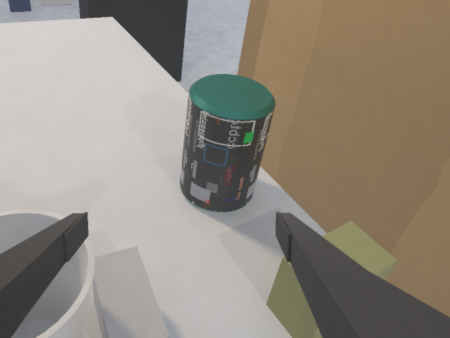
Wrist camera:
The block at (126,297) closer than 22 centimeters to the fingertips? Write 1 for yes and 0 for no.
1
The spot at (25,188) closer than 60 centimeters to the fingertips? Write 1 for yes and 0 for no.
1
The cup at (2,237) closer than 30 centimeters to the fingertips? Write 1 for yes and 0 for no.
1
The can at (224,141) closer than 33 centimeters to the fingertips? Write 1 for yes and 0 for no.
1
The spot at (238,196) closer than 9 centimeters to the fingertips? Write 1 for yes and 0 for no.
0
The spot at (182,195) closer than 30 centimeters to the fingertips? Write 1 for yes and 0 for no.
1
